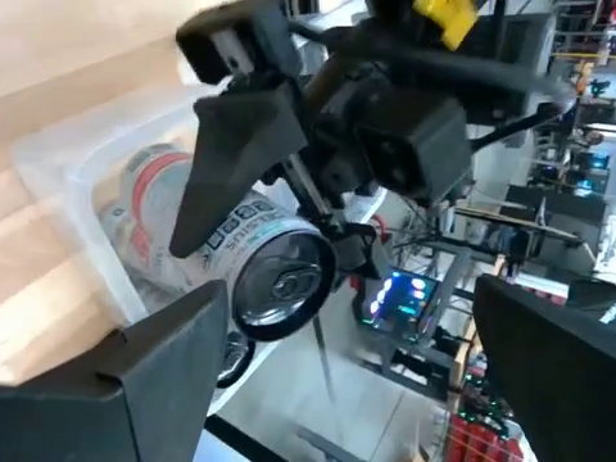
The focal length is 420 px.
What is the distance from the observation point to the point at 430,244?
371.4 centimetres

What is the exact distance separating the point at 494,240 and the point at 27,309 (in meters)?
3.85

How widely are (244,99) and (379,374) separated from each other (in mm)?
3724

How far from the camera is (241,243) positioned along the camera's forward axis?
0.580 feet

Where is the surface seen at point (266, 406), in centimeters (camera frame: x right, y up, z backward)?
(-22.6, -94.5, -225.9)

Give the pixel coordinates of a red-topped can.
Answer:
[149,181]

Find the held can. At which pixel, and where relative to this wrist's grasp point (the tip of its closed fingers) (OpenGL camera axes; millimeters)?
(277, 275), offset (-23, -1, -75)

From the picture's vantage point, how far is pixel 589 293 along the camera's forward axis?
107.49 inches

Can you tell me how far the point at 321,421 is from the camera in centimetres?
298.0

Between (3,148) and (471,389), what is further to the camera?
(471,389)

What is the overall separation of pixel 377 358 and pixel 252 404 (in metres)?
1.67

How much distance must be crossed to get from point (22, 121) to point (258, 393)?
2.07m

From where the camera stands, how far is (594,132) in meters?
5.15

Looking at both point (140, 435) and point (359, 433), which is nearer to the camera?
point (140, 435)

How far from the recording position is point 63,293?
371 millimetres

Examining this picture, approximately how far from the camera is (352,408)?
3407 mm

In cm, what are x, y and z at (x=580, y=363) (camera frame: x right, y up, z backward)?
(4.5, -2.2, -7.0)

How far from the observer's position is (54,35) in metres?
0.32

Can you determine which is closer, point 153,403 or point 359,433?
point 153,403
